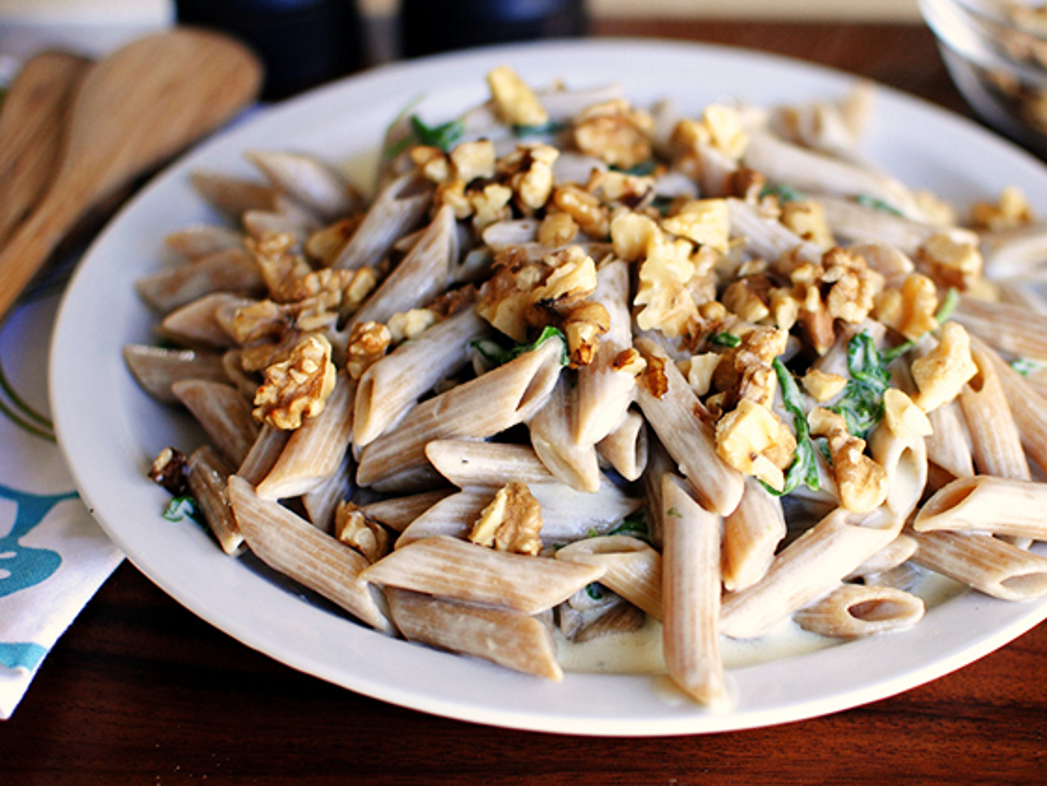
Depth reading at the arugula leaf near (864, 386) (centimeters)?
Answer:
~33.1 cm
Grasp planning: width of the penne noodle near (481, 575) (centimeters)?
Answer:
~1.2 cm
The chopped walnut near (849, 463) — how long is it (centimeters)?
Answer:
~2.7 cm
Tell me the distance from the viewpoint to the penne noodle near (481, 575). Measure in centimeters.
Answer:
~30.1 cm
